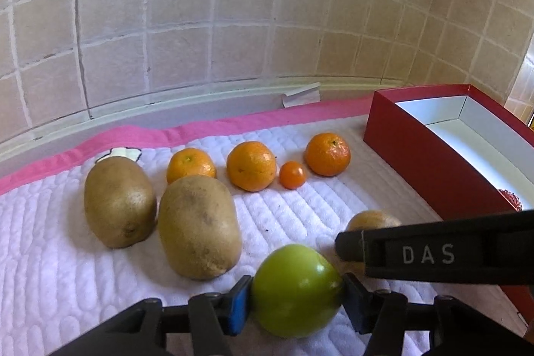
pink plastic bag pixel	Not in frame.
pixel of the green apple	column 296, row 291
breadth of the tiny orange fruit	2.3 cm.
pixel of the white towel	column 70, row 289
